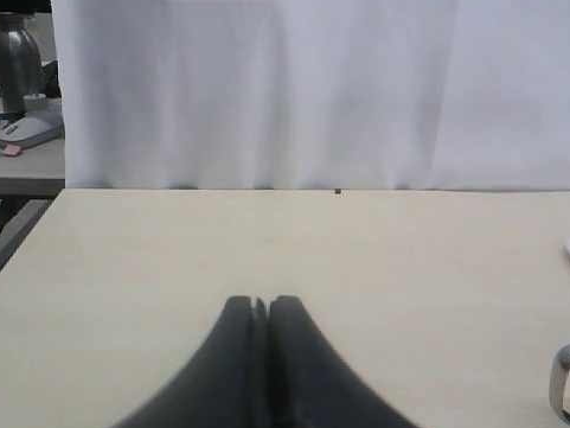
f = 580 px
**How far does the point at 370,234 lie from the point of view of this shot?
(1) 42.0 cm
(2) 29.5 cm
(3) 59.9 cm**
3

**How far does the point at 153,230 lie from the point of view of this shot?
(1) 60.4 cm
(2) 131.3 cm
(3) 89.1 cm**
1

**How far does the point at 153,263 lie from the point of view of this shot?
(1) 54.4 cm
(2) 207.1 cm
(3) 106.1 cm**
1

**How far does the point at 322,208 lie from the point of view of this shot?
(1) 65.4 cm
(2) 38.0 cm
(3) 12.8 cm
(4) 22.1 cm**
1

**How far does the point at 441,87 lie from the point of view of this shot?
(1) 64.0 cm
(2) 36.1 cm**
1

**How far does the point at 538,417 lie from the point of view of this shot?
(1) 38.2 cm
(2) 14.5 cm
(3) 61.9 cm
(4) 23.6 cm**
1

